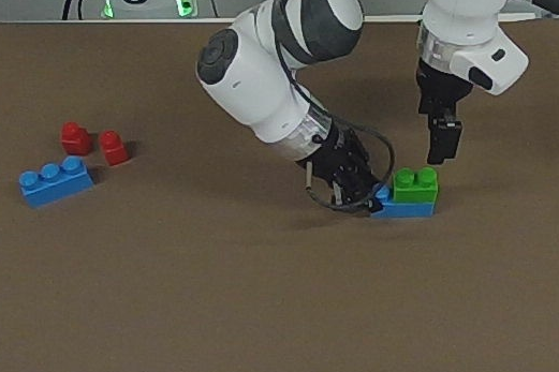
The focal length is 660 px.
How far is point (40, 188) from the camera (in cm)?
97.5
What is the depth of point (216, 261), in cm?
95.6
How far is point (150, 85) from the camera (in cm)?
114.3
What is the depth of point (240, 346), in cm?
88.3
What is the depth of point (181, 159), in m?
1.056
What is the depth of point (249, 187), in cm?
102.7
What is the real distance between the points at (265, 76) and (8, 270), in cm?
49.8
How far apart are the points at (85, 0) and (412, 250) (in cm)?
93.5
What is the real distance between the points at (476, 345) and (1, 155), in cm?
78.7
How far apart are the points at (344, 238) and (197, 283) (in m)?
0.221
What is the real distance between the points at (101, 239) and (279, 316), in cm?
29.3
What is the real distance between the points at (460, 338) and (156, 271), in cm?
43.9
